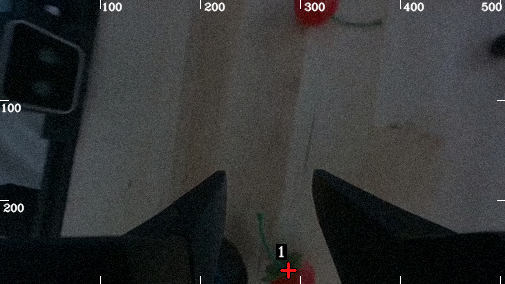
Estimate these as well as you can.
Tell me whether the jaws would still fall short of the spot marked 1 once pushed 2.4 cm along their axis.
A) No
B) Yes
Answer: A
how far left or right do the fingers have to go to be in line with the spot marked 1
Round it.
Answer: right: 1 cm
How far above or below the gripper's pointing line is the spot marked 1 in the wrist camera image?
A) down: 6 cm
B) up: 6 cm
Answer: A
